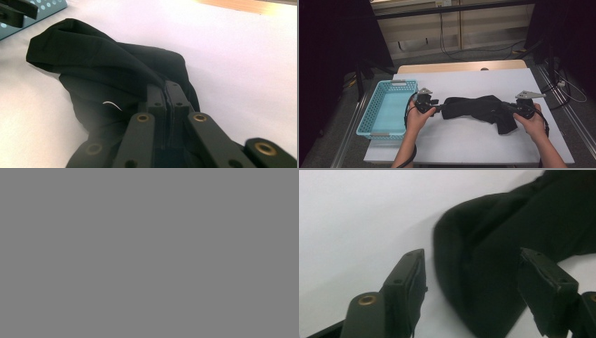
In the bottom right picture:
Q: Tell me how far into the scene the cloth at (x=532, y=220) sits, measured from the camera. No need to be exact. Tell me briefly.
A: The cloth at (x=532, y=220) sits about 0.17 m away.
Q: how far away is the spot at (x=305, y=244) from the camera in this shot
No need to be exact. Tell me briefly.
A: Estimated at 0.16 m.
Q: Camera distance of the spot at (x=485, y=325)? No need to be exact. Tell me briefly.
A: About 0.14 m from the camera.
